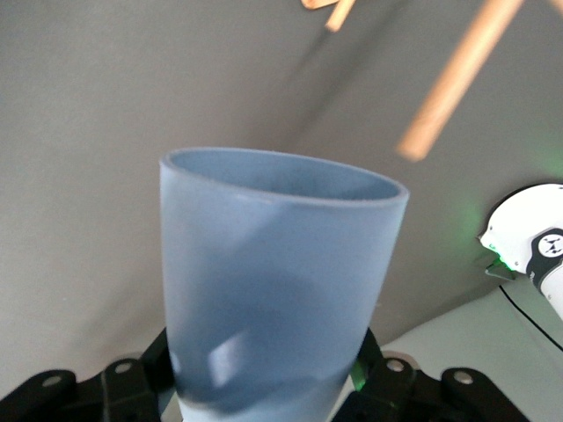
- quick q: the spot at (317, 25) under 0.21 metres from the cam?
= no
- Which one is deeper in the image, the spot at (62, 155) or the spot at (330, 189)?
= spot at (62, 155)
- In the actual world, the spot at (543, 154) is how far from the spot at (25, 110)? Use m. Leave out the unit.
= 0.758
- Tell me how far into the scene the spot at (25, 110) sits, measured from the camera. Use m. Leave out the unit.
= 0.457
